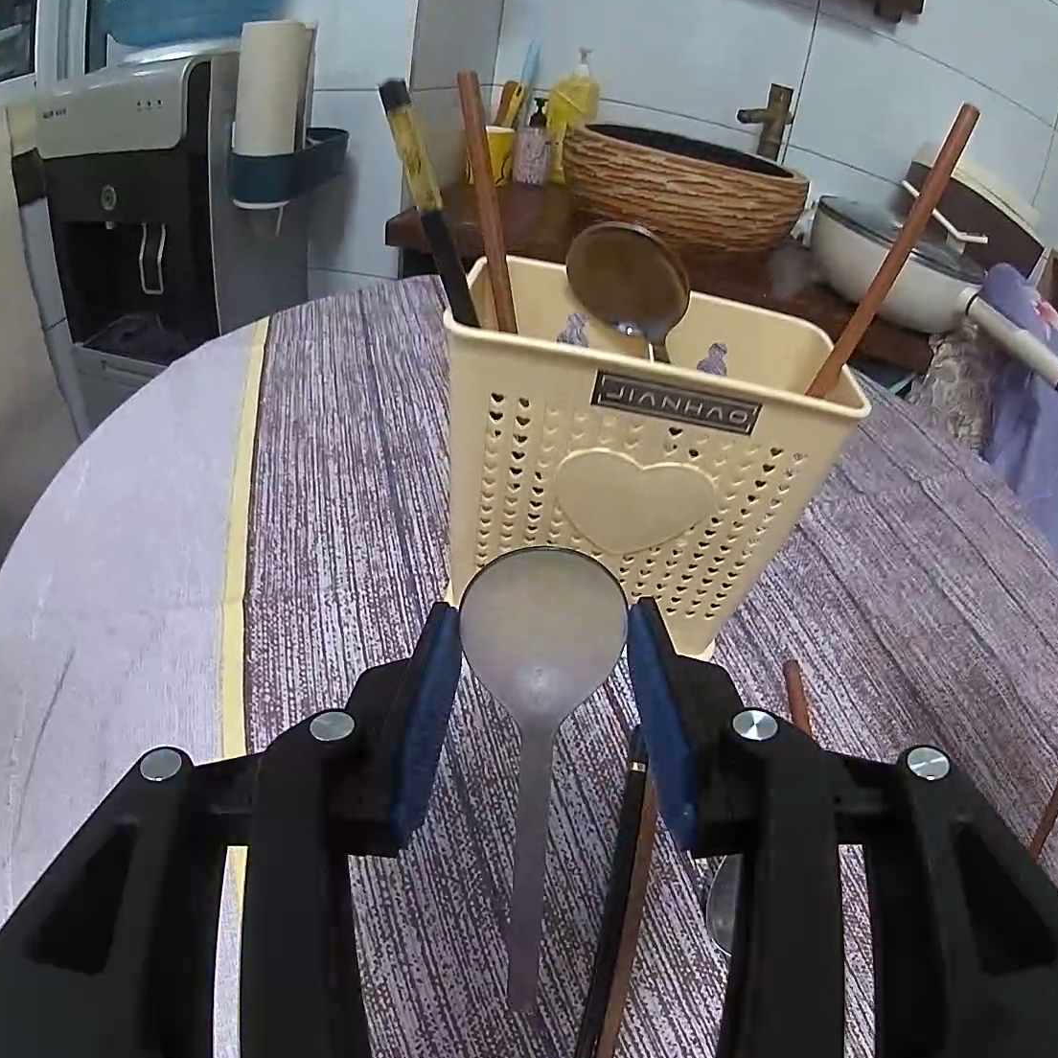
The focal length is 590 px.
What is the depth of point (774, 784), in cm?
6.3
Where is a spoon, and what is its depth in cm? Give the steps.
Location: (626, 274)
Opposite edges: (574, 240), (682, 316)
Size in pixels = √((682 − 574)² + (316 − 240)²) = 132 px
Actual size ≈ 4.9 cm
Distance from the camera = focal length × actual size ÷ size in pixels = 590 × 4.9 ÷ 132 = 21.9 cm
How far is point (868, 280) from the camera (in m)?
0.674
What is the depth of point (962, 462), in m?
0.457
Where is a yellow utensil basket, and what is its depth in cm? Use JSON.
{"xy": [678, 473], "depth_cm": 19.3}
